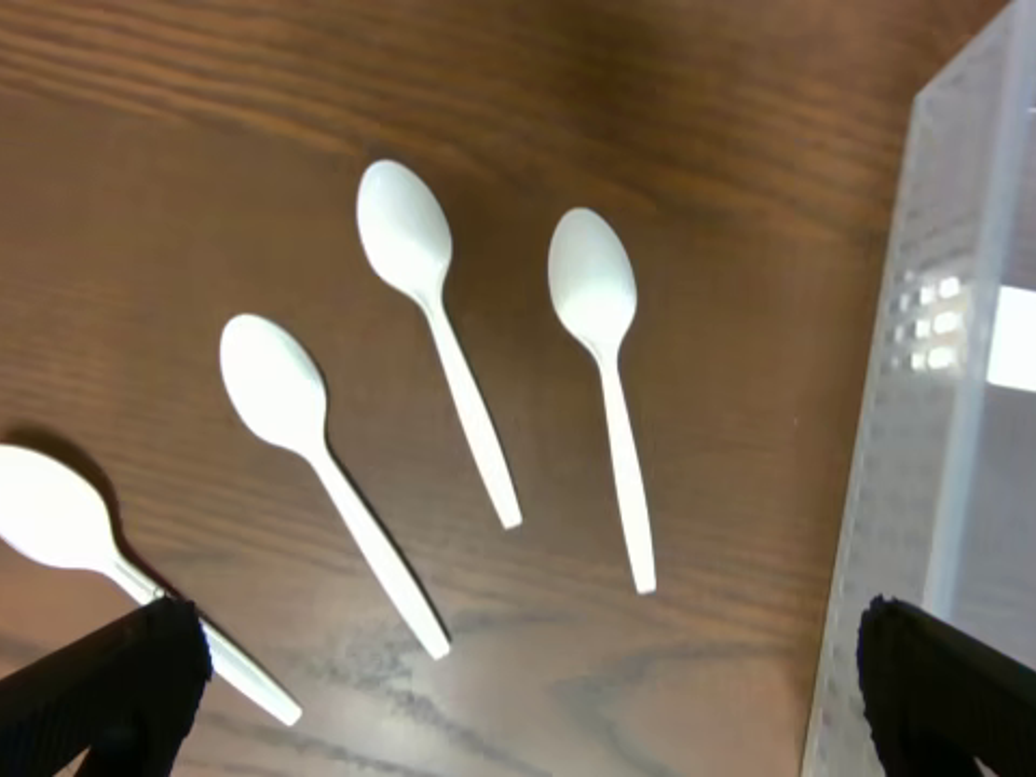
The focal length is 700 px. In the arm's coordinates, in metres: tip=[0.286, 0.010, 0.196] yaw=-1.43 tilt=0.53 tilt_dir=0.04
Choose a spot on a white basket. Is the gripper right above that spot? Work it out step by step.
White basket: at (1028, 503)
Going straight down, the gripper lands at: (492, 502)
Offset right in the picture ≈ 0.240 m
Offset up in the picture ≈ -0.001 m
Picture right, in the arm's axes = (cos(yaw), sin(yaw)) = (cos(-1.43), sin(-1.43)) = (0.140, -0.990)
Picture up, in the arm's axes = (-sin(yaw), cos(yaw)) = (0.990, 0.140)
Move = offset right * picture right + offset up * picture up = 0.240 * (0.140, -0.990) + (-0.001) * (0.990, 0.140) = (0.033, -0.238) m
New position = tip + move = (0.286, 0.010) + (0.033, -0.238) = (0.319, -0.228) m
Length of the move = sqrt(0.033^2 + (-0.238)^2) = 0.240 m
Lined up (within 0.02 m)? 0.240 >= 0.02, so no
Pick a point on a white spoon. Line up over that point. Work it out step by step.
White spoon: at (275, 387)
Going straight down, the gripper lands at: (492, 502)
Offset right in the picture ≈ -0.093 m
Offset up in the picture ≈ 0.049 m
Picture right, in the arm's axes = (cos(yaw), sin(yaw)) = (cos(-1.43), sin(-1.43)) = (0.140, -0.990)
Picture up, in the arm's axes = (-sin(yaw), cos(yaw)) = (0.990, 0.140)
Move = offset right * picture right + offset up * picture up = -0.093 * (0.140, -0.990) + 0.049 * (0.990, 0.140) = (0.035, 0.099) m
New position = tip + move = (0.286, 0.010) + (0.035, 0.099) = (0.321, 0.109) m
Length of the move = sqrt(0.035^2 + 0.099^2) = 0.105 m
Lined up before the move (within 0.02 m)? 0.105 >= 0.02, so no
